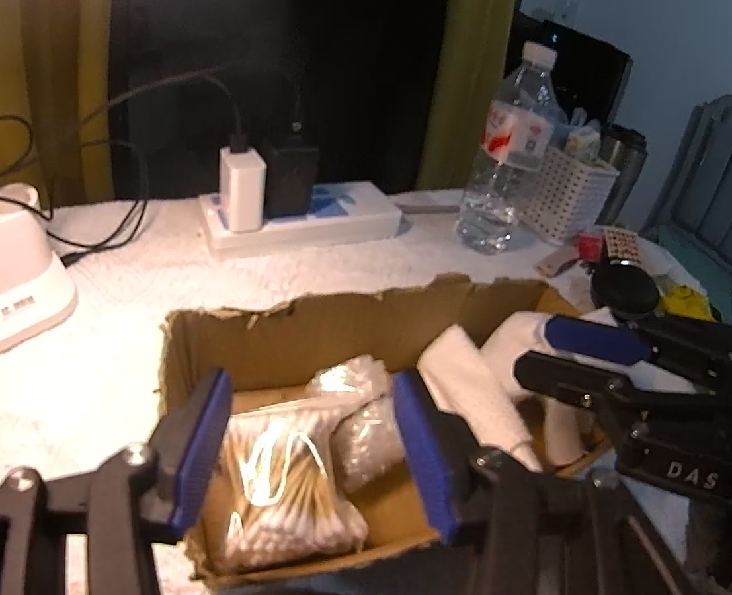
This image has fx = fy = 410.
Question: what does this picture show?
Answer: black gripper jaws with blue pads reaching over an open cardboard box that holds a pack of cotton swabs and some white cloth-like items.

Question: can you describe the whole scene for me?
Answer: a torn-edged cardboard box sits on a table with a white cover, holding a bag of cotton swabs, some clear plastic packaging and rolled white material, with dark gripper jaws in front. behind it are a white power strip with two chargers plugged in, a clear plastic bottle and a white basket. yellowish curtains hang at the back, and a chair is off to the right.

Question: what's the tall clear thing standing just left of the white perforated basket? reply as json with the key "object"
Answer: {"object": "plastic bottle"}

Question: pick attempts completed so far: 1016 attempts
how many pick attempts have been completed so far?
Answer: 1016 pick attempts have been completed so far.

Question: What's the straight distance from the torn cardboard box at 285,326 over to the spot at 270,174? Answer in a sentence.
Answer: As the crow flies, the torn cardboard box at 285,326 to the spot at 270,174 is 0.155 m.

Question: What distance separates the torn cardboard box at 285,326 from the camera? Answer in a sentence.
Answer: From where the picture was taken, the torn cardboard box at 285,326 is about 0.208 m away.

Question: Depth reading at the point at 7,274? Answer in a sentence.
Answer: The point at 7,274 has a depth from the camera of 0.201 m.

